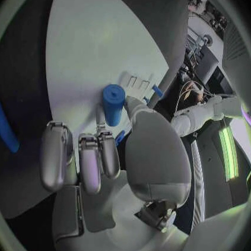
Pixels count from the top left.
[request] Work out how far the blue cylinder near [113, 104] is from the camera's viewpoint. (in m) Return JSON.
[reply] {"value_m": 0.111}
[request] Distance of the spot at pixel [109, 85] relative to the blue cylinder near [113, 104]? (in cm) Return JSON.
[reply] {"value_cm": 2.6}
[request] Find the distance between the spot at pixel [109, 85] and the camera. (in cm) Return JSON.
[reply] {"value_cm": 11.6}
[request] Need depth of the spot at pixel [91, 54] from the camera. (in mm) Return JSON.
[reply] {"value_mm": 65}
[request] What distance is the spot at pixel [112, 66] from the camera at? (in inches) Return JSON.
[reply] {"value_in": 3.8}
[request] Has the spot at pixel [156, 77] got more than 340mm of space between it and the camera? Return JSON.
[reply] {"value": false}
